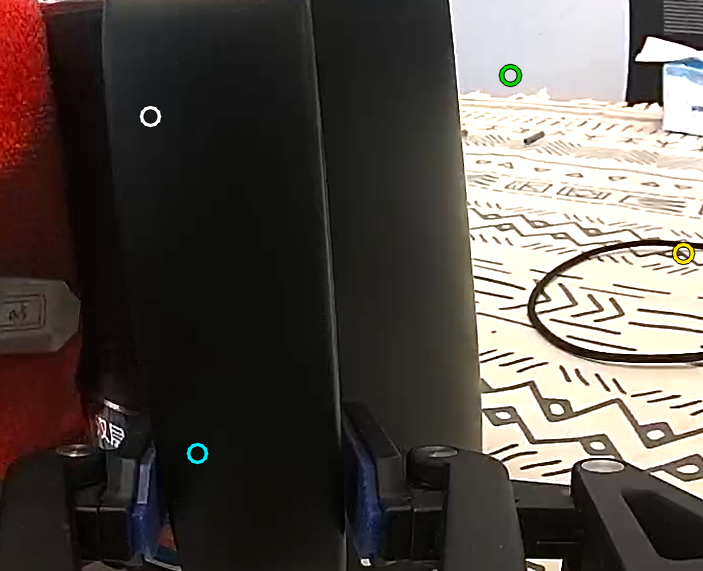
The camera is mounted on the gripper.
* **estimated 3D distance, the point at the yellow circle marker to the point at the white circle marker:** 40.0 cm.
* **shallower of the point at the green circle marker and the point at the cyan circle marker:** The point at the cyan circle marker.
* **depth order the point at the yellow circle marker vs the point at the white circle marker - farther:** The point at the yellow circle marker.
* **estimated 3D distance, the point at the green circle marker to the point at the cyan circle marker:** 164.3 cm.
